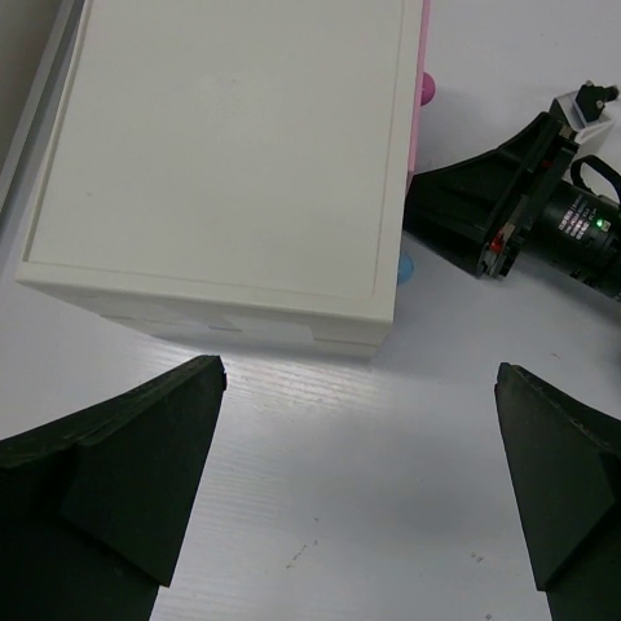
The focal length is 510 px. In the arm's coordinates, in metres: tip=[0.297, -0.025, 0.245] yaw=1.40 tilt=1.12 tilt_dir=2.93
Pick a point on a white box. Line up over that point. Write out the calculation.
White box: pixel (223, 193)
Going straight down, the gripper lands at: (342, 411)
Offset right in the image ~ -0.057 m
Offset up in the image ~ 0.084 m
Image right, in the arm's axes = (cos(yaw), sin(yaw)) = (cos(1.40), sin(1.40)) = (0.170, 0.985)
Image up, in the arm's axes = (-sin(yaw), cos(yaw)) = (-0.985, 0.170)
Move = offset right * image right + offset up * image up = -0.057 * (0.170, 0.985) + 0.084 * (-0.985, 0.170) = (-0.092, -0.042) m
Goal = tip + move = (0.297, -0.025) + (-0.092, -0.042) = (0.205, -0.067) m
Distance to move = sqrt((-0.092)**2 + (-0.042)**2) = 0.101 m
Already lined up (within 0.02 m)? 0.101 >= 0.02, so no
